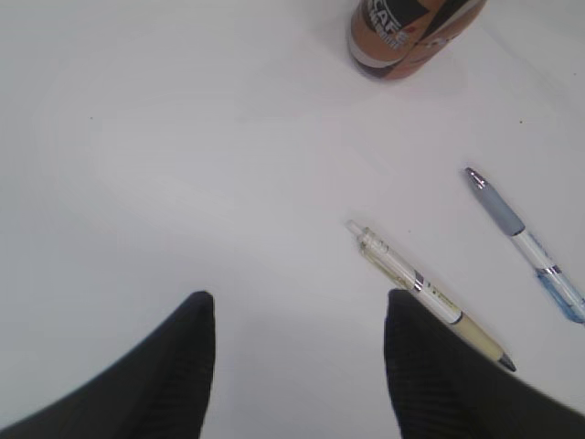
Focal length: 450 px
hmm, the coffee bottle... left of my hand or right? right
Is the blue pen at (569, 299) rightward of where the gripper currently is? yep
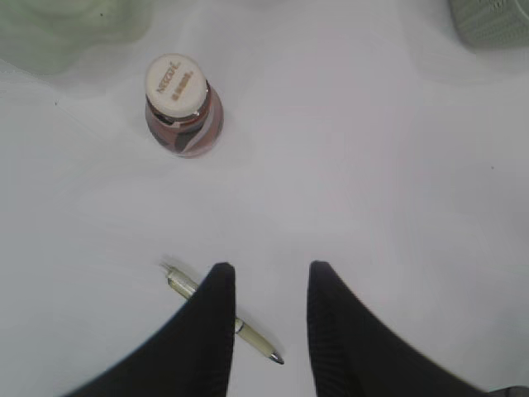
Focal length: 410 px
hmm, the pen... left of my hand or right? left
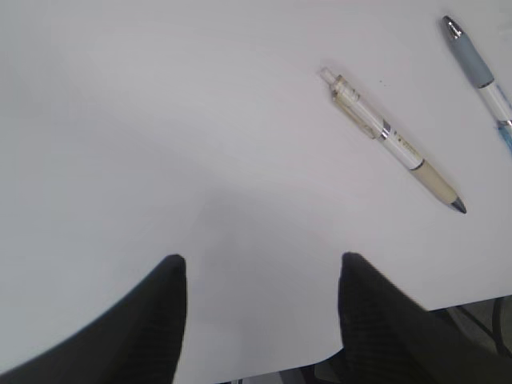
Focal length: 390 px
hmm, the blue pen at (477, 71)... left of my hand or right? right
